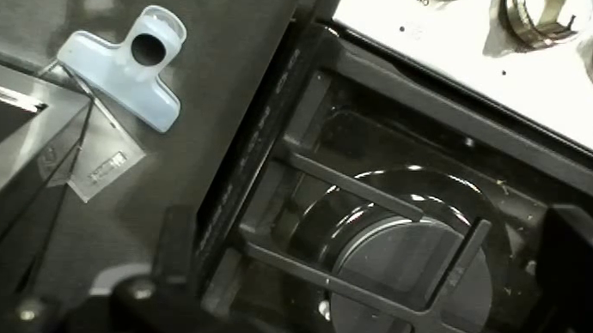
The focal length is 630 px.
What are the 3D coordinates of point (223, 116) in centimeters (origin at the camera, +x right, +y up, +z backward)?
(-5.3, 3.7, -45.4)

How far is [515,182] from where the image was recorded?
0.445m

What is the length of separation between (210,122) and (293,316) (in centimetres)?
15.3

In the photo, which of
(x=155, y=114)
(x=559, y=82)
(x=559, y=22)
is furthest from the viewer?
(x=155, y=114)

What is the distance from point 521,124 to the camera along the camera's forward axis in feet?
1.296

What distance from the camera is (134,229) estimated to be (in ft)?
1.512

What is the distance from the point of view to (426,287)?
16.04 inches

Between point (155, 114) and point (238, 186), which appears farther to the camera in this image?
point (155, 114)

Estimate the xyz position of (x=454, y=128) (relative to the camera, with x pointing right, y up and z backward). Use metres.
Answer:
(0.093, 0.023, -0.380)

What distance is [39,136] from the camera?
291mm

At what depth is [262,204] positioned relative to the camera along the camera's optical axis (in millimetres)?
379

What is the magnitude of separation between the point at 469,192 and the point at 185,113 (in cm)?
20.7

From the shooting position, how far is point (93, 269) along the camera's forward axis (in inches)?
18.26

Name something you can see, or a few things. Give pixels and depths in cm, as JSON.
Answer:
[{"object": "pale clip", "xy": [127, 68], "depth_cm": 41.0}, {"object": "burner", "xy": [410, 287], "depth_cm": 41.4}]

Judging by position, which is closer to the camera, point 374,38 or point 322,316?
point 374,38

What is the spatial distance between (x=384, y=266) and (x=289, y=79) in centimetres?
13.7

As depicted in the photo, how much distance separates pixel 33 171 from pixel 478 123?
0.251m

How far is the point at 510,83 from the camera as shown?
39.1cm
